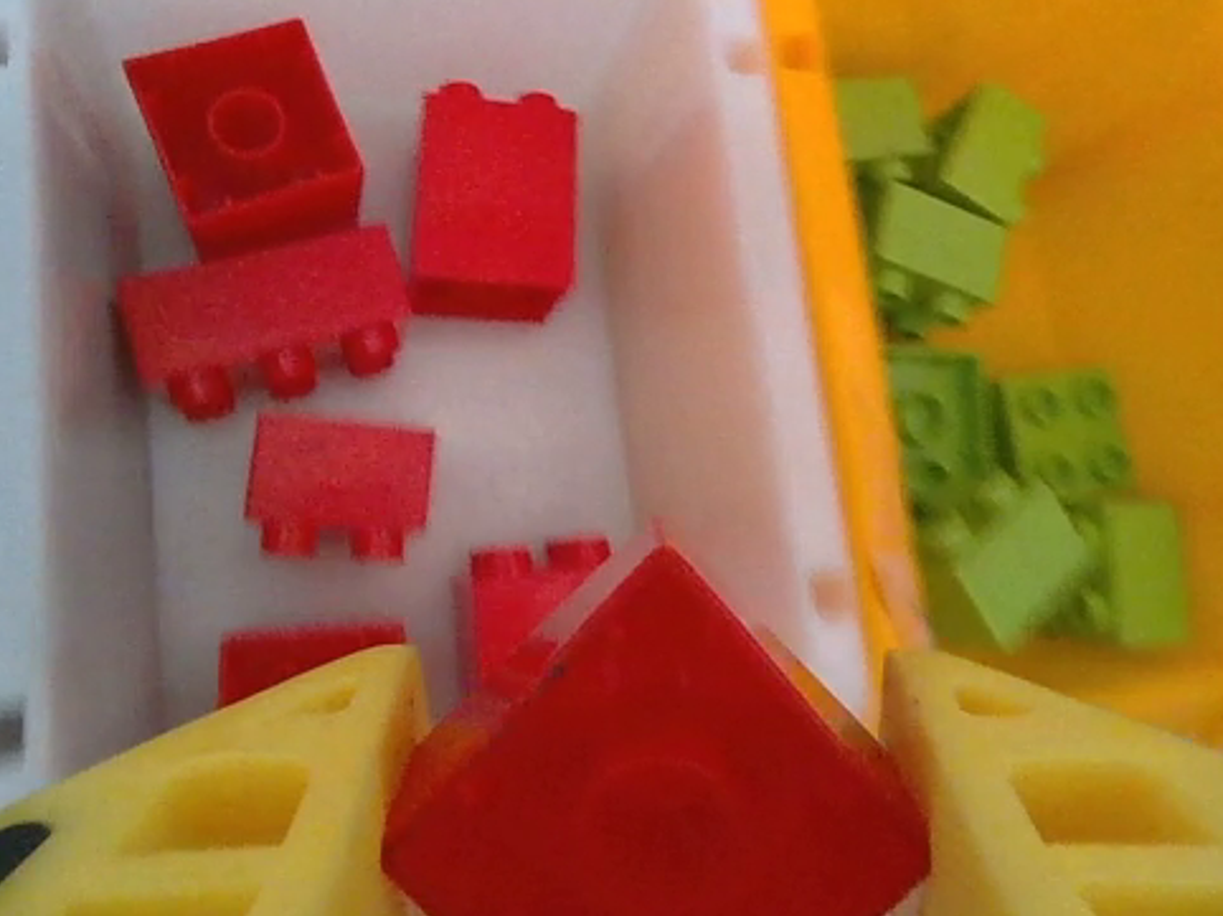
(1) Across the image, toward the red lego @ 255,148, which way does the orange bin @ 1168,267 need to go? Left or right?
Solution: left
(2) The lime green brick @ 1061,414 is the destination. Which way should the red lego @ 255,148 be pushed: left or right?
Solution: right
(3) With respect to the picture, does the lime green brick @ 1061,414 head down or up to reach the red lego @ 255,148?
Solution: up
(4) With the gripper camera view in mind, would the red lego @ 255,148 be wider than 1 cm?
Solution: yes
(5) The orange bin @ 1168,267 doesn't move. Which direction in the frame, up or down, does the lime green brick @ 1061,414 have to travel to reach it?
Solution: up
